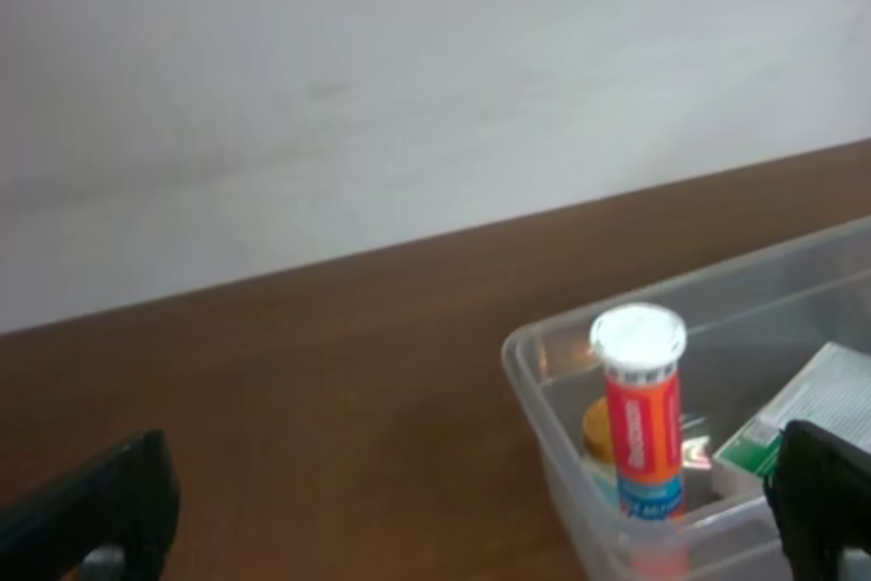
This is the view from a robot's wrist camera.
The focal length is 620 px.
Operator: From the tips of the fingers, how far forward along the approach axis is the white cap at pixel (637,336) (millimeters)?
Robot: 120
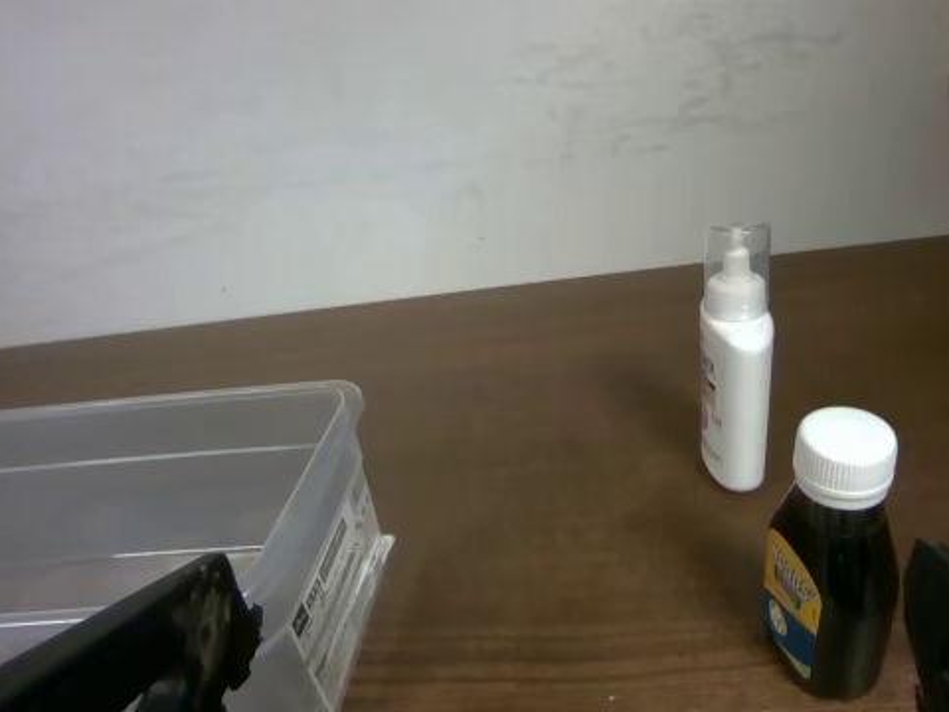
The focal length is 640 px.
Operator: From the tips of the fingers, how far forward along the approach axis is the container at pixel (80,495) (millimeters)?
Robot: 206
